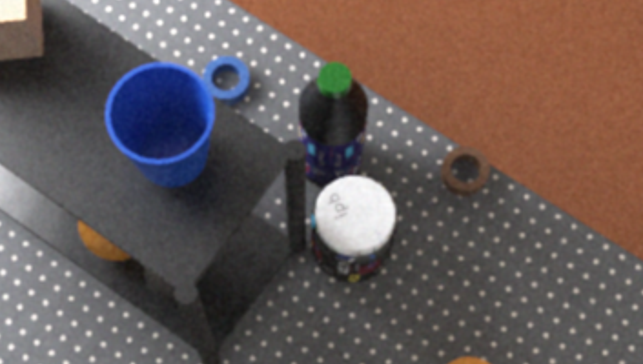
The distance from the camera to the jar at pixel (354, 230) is 117.5 centimeters.
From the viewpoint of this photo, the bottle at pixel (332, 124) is 115.2 centimeters away.
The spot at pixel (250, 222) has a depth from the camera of 127.6 centimeters.
